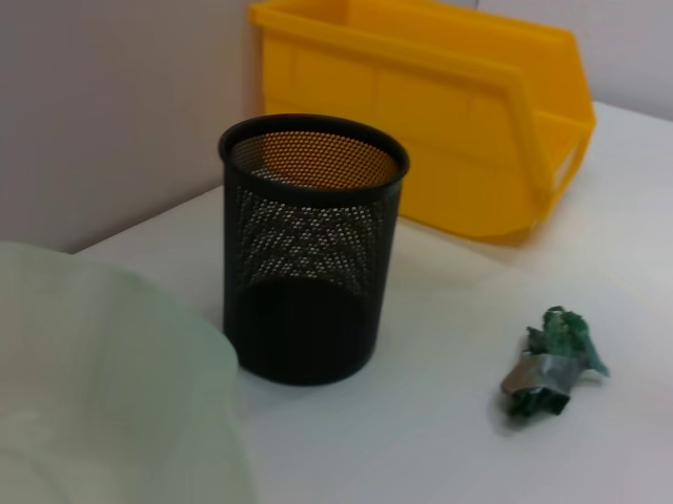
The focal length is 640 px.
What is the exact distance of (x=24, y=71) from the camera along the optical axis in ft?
0.99

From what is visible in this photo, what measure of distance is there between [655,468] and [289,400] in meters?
0.16

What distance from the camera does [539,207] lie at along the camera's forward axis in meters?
0.39

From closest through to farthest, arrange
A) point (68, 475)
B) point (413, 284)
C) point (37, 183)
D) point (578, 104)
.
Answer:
point (68, 475) → point (37, 183) → point (413, 284) → point (578, 104)

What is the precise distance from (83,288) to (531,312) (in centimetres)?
23.9

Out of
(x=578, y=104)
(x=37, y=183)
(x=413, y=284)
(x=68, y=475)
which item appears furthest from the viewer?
(x=578, y=104)

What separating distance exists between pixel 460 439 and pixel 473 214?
0.570 ft

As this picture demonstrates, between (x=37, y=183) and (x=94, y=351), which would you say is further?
(x=37, y=183)

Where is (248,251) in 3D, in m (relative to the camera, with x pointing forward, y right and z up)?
(0.276, -0.035, 0.001)

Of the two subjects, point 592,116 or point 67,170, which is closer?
point 67,170

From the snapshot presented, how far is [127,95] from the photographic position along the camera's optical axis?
0.36 m

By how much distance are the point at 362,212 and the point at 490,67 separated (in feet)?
0.50

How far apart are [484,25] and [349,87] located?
131 mm

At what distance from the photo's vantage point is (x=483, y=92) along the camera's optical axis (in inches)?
14.48

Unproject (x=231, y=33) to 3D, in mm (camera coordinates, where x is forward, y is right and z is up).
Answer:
(414, -63, 143)

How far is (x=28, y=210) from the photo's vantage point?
1.091ft

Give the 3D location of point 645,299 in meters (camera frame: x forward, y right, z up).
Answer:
(0.391, 0.190, -0.027)

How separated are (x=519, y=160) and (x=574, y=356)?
12.4 cm

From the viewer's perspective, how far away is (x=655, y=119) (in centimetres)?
68.9

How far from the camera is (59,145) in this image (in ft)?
1.10

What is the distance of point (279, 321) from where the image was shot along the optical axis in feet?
0.94

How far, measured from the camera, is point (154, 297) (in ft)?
0.84

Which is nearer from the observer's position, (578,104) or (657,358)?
(657,358)
